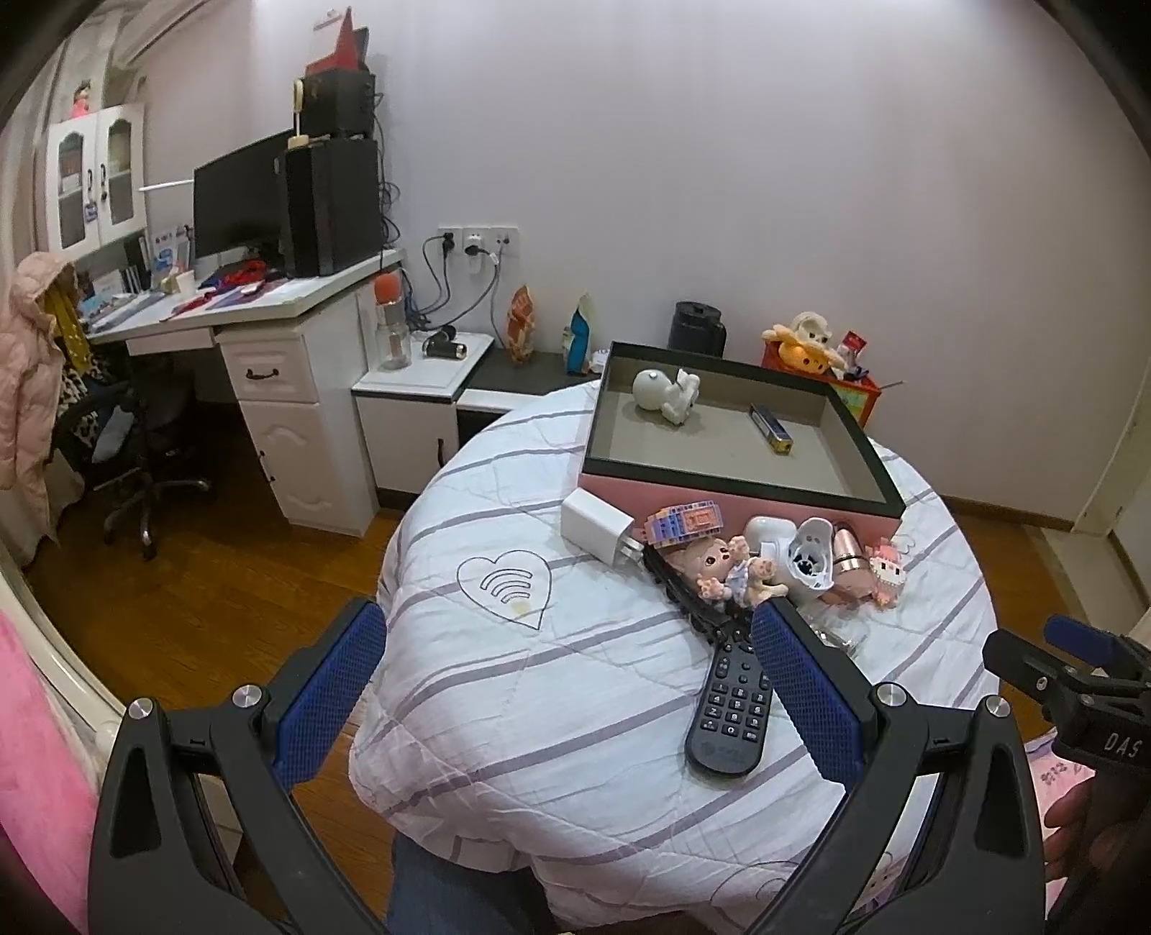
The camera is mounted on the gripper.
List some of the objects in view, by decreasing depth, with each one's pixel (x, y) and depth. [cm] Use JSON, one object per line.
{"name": "black electric kettle", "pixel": [697, 327], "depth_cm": 110.0}
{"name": "white bear figurine", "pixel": [652, 390], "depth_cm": 45.5}
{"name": "shallow rectangular box", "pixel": [639, 463], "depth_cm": 32.0}
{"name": "white power adapter", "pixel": [596, 526], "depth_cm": 30.7}
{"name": "pink toy figurine", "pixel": [886, 563], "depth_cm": 28.9}
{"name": "rose gold cylinder", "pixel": [848, 554], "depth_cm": 28.2}
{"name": "pink toy figurine", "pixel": [720, 569], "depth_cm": 27.9}
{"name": "black remote control", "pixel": [726, 737], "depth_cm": 20.1}

